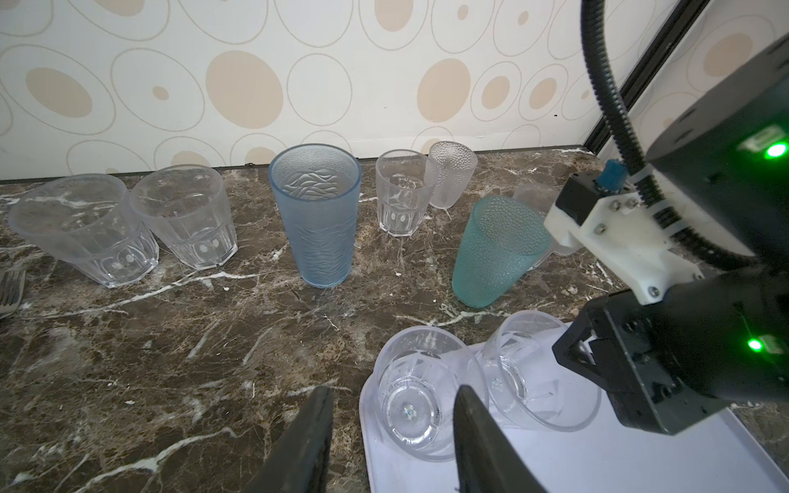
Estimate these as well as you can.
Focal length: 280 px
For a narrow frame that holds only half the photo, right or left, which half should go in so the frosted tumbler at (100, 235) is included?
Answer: Left.
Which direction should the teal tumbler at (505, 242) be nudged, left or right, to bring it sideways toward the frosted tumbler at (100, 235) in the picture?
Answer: Left.
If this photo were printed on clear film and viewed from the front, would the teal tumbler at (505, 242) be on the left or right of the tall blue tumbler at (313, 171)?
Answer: Right.
